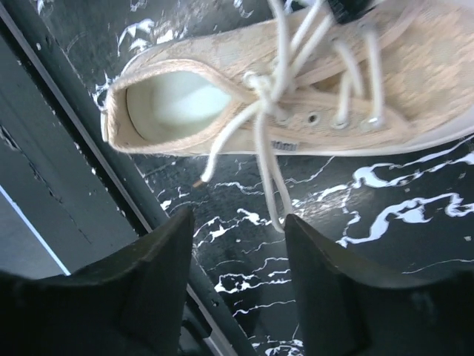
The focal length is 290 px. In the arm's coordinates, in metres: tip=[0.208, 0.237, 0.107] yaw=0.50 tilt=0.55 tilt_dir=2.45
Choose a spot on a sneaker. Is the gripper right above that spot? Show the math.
Sneaker: at (185, 99)
Where the gripper would land: (264, 163)
Offset right in the picture ≈ -0.041 m
Offset up in the picture ≈ 0.056 m
Picture right, in the arm's axes = (cos(yaw), sin(yaw)) = (cos(0.50), sin(0.50)) = (0.878, 0.479)
Picture up, in the arm's axes = (-sin(yaw), cos(yaw)) = (-0.479, 0.878)
Move = offset right × picture right + offset up × picture up = -0.041 × (0.878, 0.479) + 0.056 × (-0.479, 0.878) = (-0.063, 0.030) m
New position = tip + move = (0.208, 0.237) + (-0.063, 0.030) = (0.145, 0.267) m
Distance to move = √((-0.063)² + 0.030²) = 0.070 m
Lined up (within 0.02 m)? 0.070 ≥ 0.02, so no
